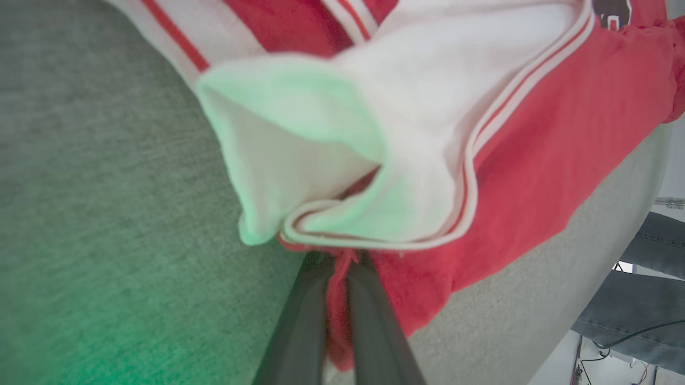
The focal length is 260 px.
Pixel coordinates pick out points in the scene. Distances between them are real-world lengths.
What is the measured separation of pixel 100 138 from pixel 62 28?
2.6 centimetres

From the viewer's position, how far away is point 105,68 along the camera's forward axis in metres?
0.06

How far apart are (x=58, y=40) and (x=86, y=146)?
2.4 cm

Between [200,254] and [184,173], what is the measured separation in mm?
24

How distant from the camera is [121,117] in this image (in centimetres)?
6.4

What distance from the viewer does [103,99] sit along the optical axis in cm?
6.2

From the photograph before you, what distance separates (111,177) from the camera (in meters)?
0.07

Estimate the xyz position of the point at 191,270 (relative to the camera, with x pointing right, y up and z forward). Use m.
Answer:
(-0.044, -0.025, 0.075)

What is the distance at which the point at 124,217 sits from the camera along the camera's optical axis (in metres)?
0.07

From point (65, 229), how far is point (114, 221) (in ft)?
0.03

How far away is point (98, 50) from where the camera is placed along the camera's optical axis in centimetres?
6.0

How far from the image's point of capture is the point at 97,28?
0.06 metres

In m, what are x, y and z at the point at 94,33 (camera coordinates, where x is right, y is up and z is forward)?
(-0.058, 0.035, 0.059)

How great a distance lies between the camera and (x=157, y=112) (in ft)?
0.22

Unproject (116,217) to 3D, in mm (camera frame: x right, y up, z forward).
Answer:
(-58, -9, 66)

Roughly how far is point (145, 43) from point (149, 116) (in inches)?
0.72

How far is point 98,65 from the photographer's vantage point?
6.0 centimetres
